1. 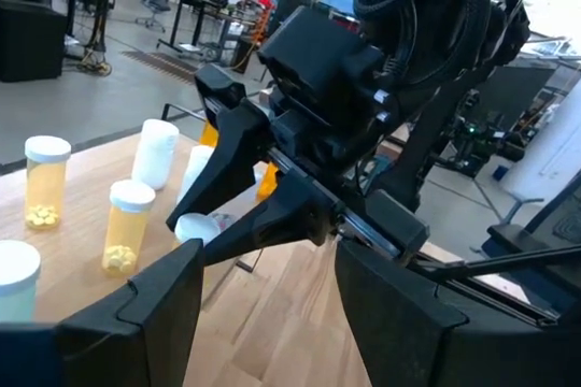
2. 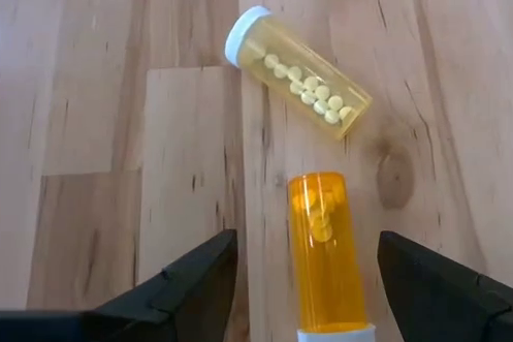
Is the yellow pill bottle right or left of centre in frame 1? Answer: Left.
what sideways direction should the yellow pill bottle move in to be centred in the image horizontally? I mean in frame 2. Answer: Left.
